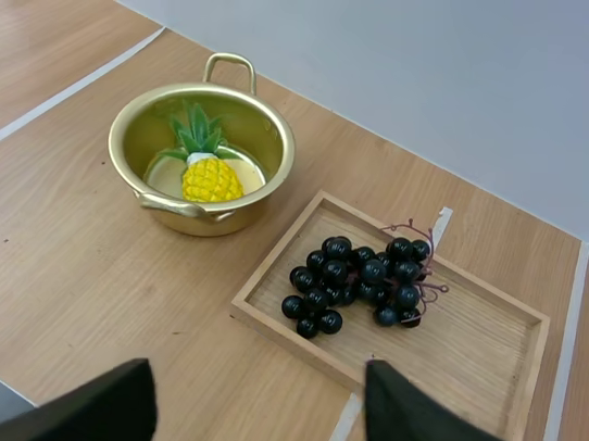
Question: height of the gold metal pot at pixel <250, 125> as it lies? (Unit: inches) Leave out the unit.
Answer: 3.6

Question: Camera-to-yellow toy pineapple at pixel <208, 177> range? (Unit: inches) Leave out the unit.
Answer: 14.9

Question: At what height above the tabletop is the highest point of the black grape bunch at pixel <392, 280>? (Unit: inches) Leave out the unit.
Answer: 2.4

